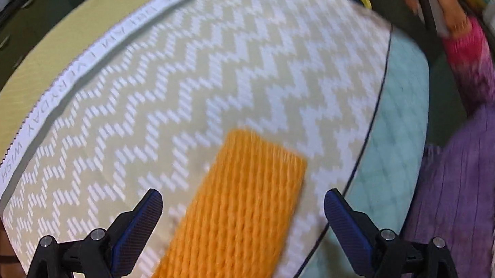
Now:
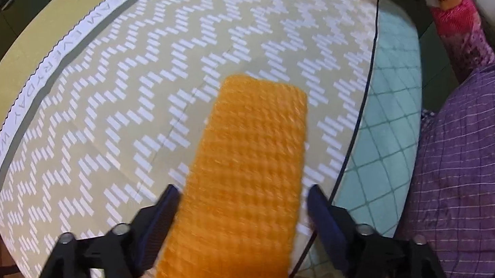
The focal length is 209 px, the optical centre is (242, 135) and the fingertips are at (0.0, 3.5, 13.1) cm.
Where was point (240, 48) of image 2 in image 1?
[244, 93]
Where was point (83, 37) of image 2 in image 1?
[97, 61]
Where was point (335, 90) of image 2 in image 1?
[334, 140]
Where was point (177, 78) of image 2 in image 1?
[182, 120]
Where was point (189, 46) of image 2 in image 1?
[196, 86]
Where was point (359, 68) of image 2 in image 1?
[361, 116]
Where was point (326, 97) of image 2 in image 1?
[324, 148]
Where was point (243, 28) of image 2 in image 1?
[250, 70]
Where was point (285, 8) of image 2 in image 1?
[293, 47]
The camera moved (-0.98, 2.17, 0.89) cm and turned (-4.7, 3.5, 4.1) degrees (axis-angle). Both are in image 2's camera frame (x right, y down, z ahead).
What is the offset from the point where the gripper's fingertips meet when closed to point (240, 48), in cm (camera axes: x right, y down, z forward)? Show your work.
In image 1: (244, 93)
Lens distortion: too large to triangulate
Estimated depth ~ 16.0 cm
Right of the camera ~ -0.2 cm
Down from the camera ~ -7.1 cm
Offset = (right, down, depth) - fingertips = (-0.2, -7.1, 16.0) - (0.0, 3.5, 13.1) = (-0.2, -10.6, 2.9) cm
If I closed now, would that point be between the fingertips? no
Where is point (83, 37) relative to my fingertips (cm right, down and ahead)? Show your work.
In image 1: (97, 61)
Lens distortion: too large to triangulate
Estimated depth ~ 16.8 cm
Right of the camera ~ -18.4 cm
Down from the camera ~ -11.3 cm
Offset = (right, down, depth) - fingertips = (-18.4, -11.3, 16.8) - (0.0, 3.5, 13.1) = (-18.4, -14.8, 3.7) cm
If I closed now, would that point be between the fingertips? no
